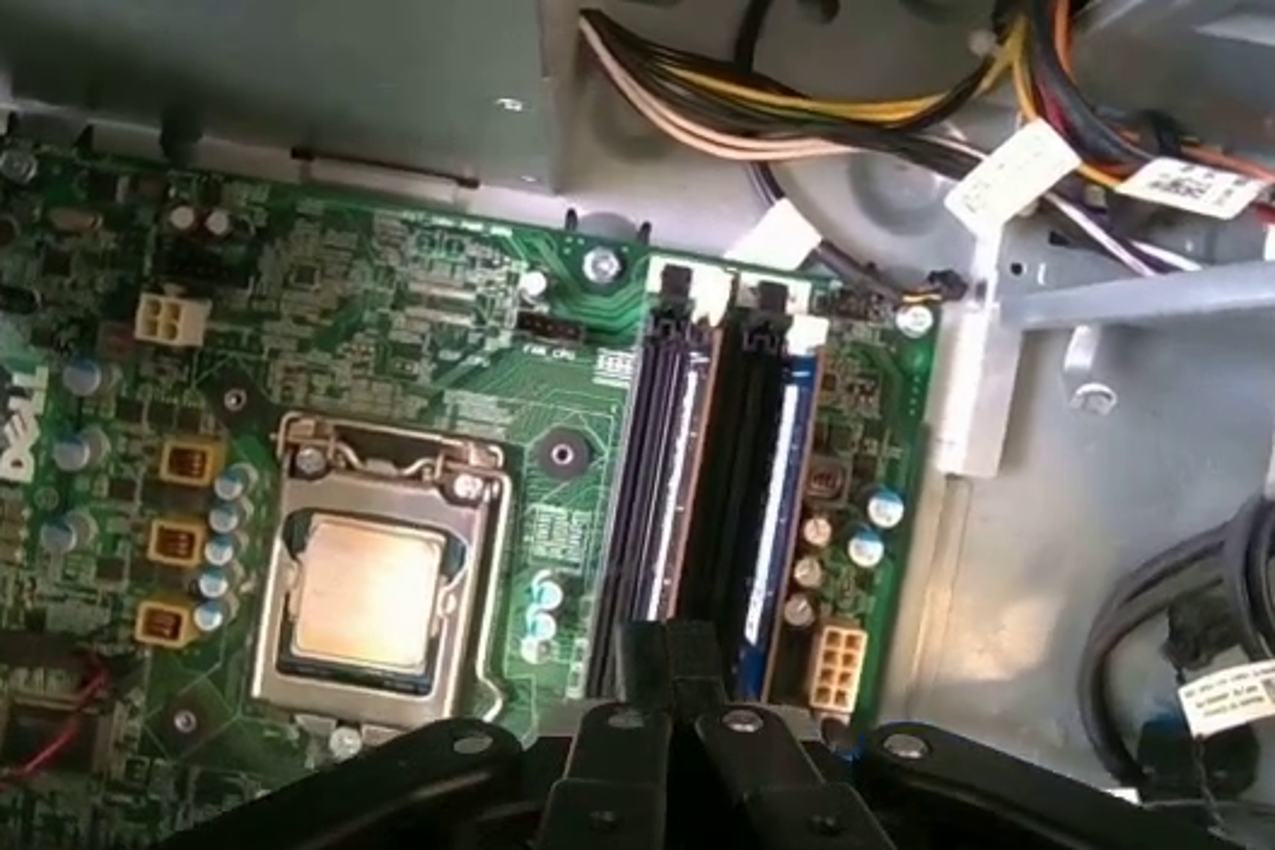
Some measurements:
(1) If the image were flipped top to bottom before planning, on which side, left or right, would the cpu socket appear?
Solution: Left
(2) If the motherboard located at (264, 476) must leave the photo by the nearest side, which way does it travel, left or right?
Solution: Left
